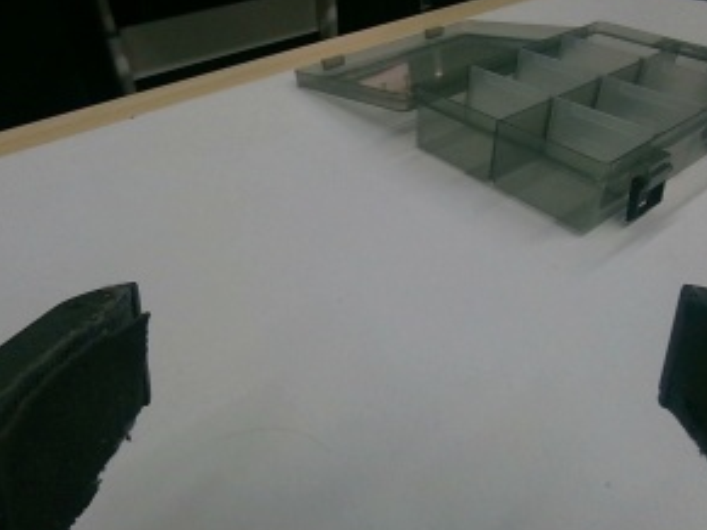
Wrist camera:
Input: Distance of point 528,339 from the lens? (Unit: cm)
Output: 22.1 cm
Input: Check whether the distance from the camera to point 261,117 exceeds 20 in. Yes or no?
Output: no
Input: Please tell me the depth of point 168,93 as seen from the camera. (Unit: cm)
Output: 42.6 cm
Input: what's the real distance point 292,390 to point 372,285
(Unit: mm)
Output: 67 mm
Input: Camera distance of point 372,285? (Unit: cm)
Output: 24.9 cm
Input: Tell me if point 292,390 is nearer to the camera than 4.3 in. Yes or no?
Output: no
